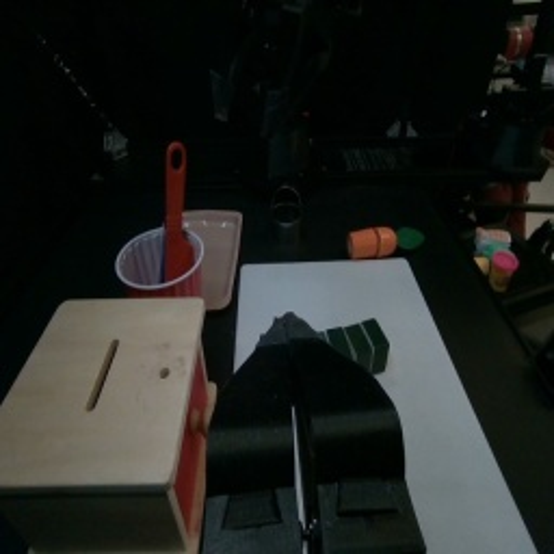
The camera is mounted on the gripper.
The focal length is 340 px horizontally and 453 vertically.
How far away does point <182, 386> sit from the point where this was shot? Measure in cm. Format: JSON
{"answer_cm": 27.2}
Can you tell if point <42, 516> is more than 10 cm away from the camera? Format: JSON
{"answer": true}
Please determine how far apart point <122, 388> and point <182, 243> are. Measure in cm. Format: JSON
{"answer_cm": 16.4}
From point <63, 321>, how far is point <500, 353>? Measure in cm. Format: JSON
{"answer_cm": 50.5}
